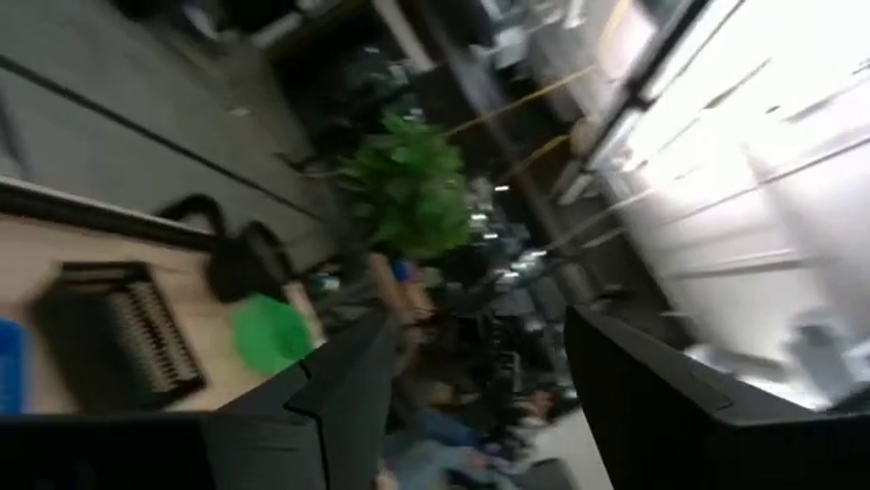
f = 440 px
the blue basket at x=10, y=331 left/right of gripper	left
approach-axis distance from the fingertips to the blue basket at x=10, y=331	0.166 metres
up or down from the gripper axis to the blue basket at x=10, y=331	down
